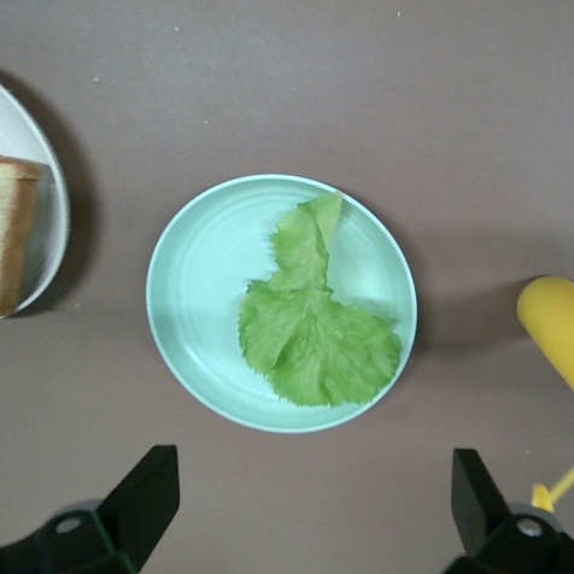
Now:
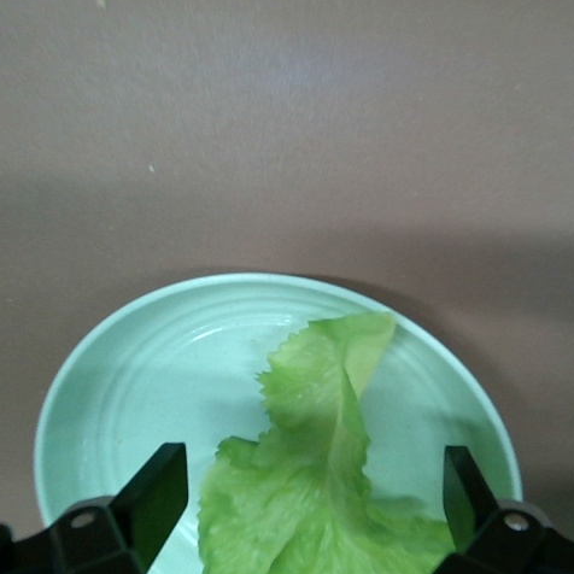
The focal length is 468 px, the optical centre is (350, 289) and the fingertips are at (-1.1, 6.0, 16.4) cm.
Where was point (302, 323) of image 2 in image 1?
[293, 205]
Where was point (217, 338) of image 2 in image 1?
[245, 219]
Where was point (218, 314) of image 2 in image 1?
[246, 203]
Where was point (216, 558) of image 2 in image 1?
[250, 343]
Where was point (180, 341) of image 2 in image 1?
[225, 222]
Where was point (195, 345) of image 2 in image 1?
[233, 224]
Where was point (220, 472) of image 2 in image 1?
[250, 297]
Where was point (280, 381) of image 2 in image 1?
[282, 239]
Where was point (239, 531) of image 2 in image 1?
[262, 327]
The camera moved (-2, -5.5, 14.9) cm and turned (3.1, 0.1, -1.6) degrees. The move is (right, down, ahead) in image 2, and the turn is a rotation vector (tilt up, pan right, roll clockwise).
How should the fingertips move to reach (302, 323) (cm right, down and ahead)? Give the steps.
Same point in image 1: (293, 205)
Lens distortion: small
With the camera's turn undone = (293, 205) rotated by (-3.1, -0.1, 1.6) degrees = (295, 229)
Disparity in y = 229 - 323 = -94 px
Pixels from centre = 229 - 289 = -60 px
Depth = (focal length * move down - pixels from centre * move ahead) / disparity = (468 * (-5.5) - (-60) * 14.9) / (-94) = (-2574 - (-894)) / (-94) = -1680 / (-94) = 17.9 cm
Right of the camera = (x - centre x) * depth / focal length = (302 - 350) * 17.9 / 468 = -1.8 cm
Down from the camera = (y - centre y) * depth / focal length = (323 - 289) * 17.9 / 468 = 1.3 cm
Offset = (right, down, depth) - fingertips = (-1.8, 1.3, 17.9) - (-1.1, 6.0, 16.4) = (-0.7, -4.7, 1.5) cm
Between the fingers? no
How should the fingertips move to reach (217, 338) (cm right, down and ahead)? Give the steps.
Same point in image 1: (245, 219)
Lens distortion: small
With the camera's turn undone = (245, 219) rotated by (-3.1, -0.1, 1.6) degrees = (246, 242)
Disparity in y = 242 - 338 = -96 px
Pixels from centre = 242 - 289 = -47 px
Depth = (focal length * move down - pixels from centre * move ahead) / disparity = (468 * (-5.5) - (-47) * 14.9) / (-96) = (-2574 - (-700.3)) / (-96) = -1873.7 / (-96) = 19.5 cm
Right of the camera = (x - centre x) * depth / focal length = (217 - 350) * 19.5 / 468 = -5.5 cm
Down from the camera = (y - centre y) * depth / focal length = (338 - 289) * 19.5 / 468 = 2.0 cm
Offset = (right, down, depth) - fingertips = (-5.5, 2.0, 19.5) - (-1.1, 6.0, 16.4) = (-4.4, -4.0, 3.1) cm
Between the fingers? no
